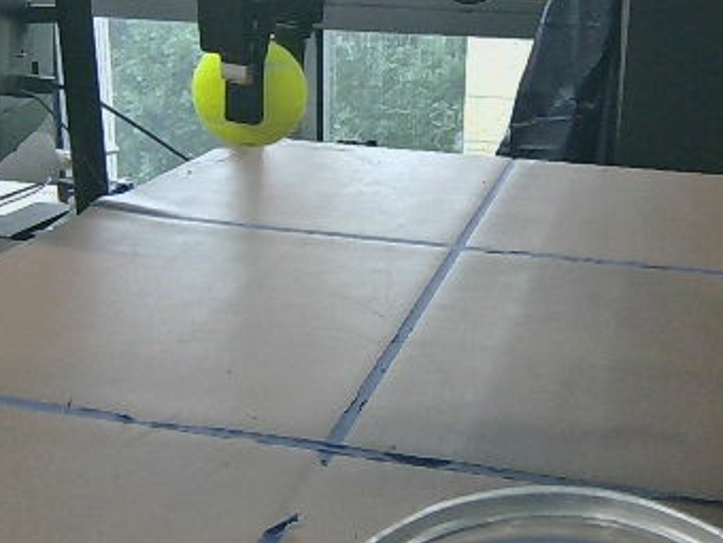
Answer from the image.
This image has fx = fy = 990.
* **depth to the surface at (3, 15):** 110.7 cm
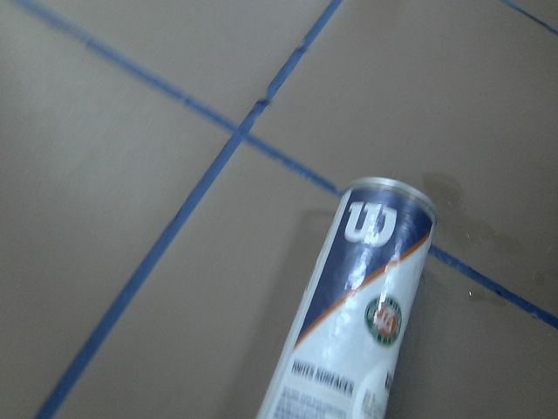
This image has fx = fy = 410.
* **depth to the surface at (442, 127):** 42.6 cm
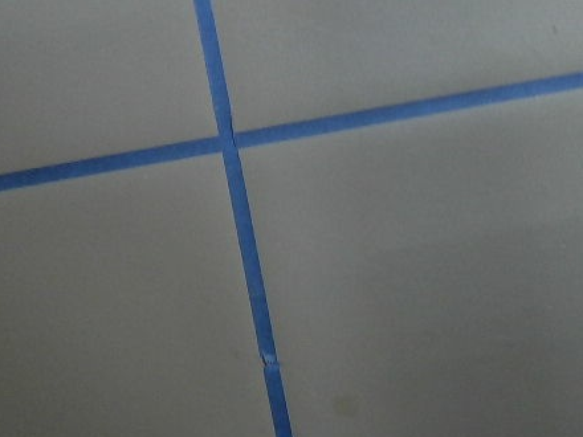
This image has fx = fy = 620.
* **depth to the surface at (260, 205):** 37.3 cm
